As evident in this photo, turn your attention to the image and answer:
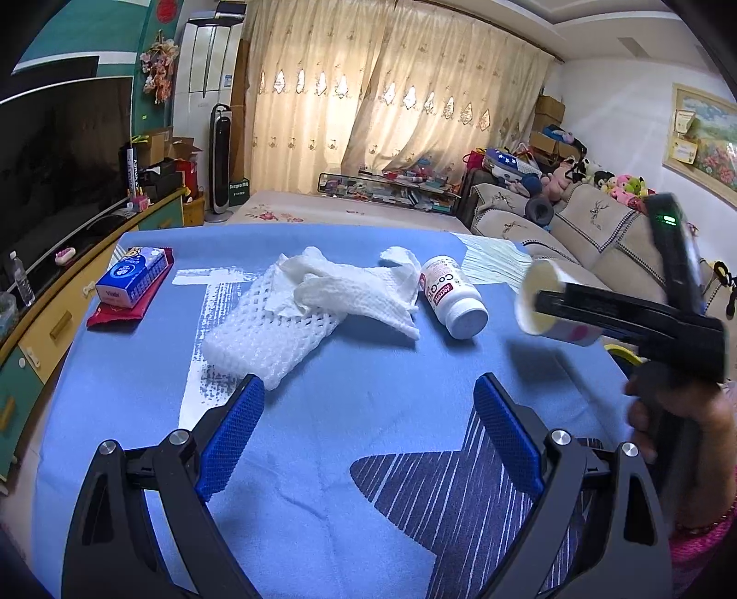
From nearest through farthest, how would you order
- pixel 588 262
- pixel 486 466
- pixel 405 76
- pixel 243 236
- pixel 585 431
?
pixel 486 466 < pixel 585 431 < pixel 243 236 < pixel 588 262 < pixel 405 76

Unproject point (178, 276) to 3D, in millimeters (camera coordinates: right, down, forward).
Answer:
(-209, -31, 265)

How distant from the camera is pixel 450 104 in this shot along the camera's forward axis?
215.9cm

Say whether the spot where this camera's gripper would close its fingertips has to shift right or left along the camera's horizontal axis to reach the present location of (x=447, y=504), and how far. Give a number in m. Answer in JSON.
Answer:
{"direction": "right", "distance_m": 0.050}

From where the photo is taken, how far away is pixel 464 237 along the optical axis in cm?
41.5

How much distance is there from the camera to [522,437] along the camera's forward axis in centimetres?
6.9

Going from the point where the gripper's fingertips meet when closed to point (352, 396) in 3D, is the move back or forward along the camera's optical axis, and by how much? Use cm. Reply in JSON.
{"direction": "forward", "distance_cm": 6.3}

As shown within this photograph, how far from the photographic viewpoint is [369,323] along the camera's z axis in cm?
25.6

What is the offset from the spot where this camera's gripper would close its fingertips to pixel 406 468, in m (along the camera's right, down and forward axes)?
(0.025, 0.068, 0.024)

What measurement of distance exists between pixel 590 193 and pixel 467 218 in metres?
1.107

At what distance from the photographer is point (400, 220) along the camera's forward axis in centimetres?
208.2

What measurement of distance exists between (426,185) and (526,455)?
8.677 feet

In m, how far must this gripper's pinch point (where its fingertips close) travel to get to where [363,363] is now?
0.090

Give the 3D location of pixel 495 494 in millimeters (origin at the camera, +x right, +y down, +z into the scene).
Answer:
(85, 125, 141)

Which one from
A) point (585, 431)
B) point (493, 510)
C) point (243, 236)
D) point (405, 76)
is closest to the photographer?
point (493, 510)

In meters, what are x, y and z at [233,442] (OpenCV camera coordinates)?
(-0.044, 0.046, 0.079)

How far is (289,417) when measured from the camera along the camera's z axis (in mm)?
171

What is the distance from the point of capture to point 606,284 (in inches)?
50.14

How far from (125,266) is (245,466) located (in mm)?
233

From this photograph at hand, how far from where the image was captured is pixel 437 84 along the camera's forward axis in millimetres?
2029

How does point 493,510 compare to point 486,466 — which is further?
point 486,466

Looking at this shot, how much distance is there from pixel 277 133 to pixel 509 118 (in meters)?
2.323

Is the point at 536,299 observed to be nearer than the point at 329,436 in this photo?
No

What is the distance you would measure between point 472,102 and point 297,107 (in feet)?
5.553

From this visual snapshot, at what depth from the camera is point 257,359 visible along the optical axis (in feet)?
0.577

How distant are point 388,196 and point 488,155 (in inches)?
39.24
